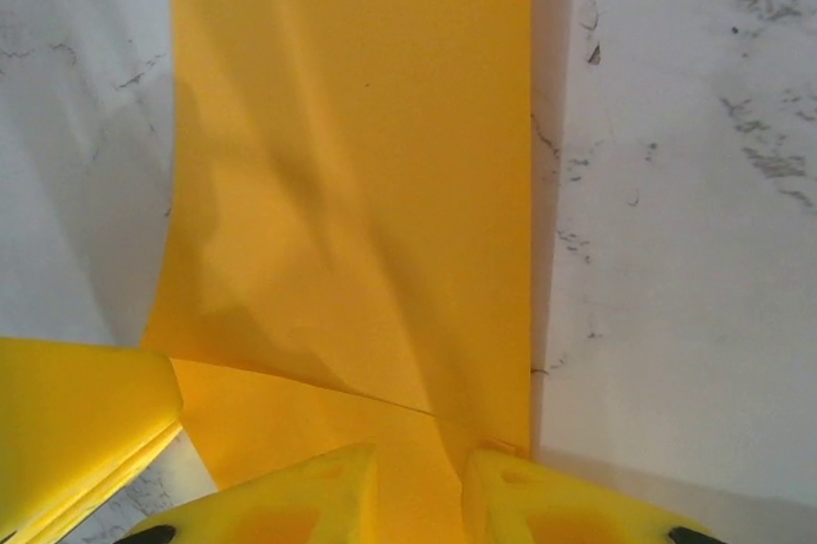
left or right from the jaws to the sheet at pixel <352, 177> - left
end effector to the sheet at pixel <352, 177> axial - 0.033 m
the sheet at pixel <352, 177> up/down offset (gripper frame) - up: 0.043 m
